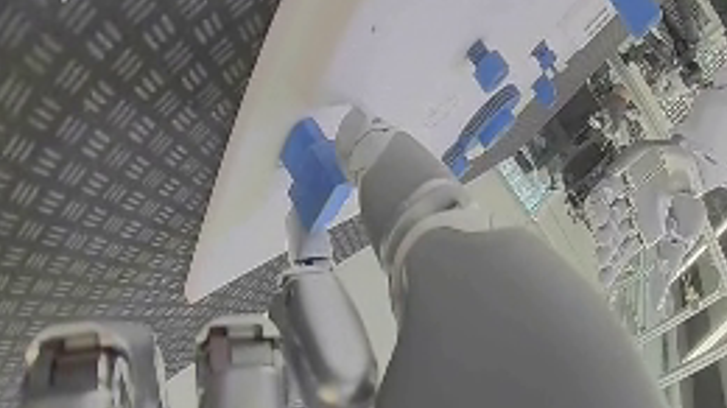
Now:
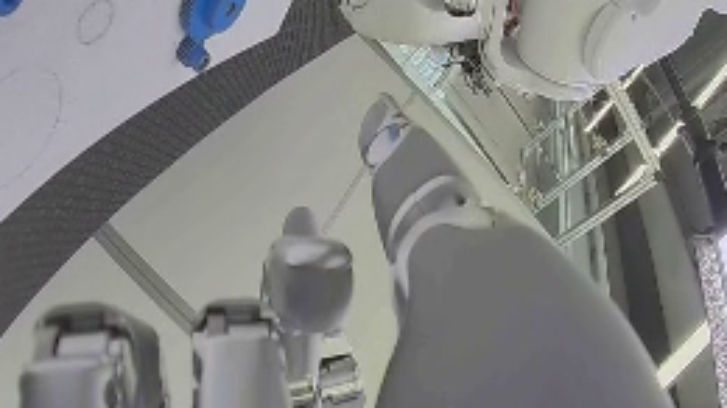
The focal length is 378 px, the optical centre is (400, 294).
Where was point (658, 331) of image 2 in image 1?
out of view
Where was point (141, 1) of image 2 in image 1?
[456, 108]
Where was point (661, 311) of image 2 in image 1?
out of view
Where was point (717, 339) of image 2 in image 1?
out of view
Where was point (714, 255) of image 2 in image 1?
out of view
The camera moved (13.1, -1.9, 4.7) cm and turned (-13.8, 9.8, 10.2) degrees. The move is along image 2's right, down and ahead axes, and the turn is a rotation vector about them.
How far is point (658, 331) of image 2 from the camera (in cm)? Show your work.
In image 1: out of view, so can't triangulate
Depth by eye ≈ 218.2 cm
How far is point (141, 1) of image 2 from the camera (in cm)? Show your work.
In image 1: (456, 108)
Lens distortion: too large to triangulate
Depth by eye ≈ 16.9 cm
